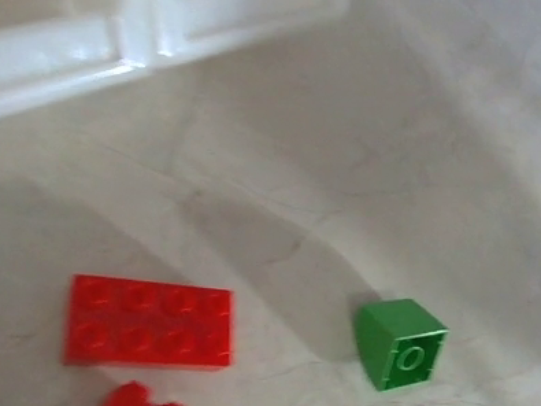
Which half of the photo would you search to find the legos, right or left?
Left.
If you stood opposite the camera facing the lens, which side is the containers at [2, 69] on, right or left?
Right.
